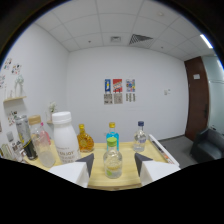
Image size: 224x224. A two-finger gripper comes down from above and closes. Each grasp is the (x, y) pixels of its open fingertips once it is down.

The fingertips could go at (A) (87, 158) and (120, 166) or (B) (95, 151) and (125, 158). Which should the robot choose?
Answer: B

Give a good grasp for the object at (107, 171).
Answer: [[96, 152], [127, 153]]

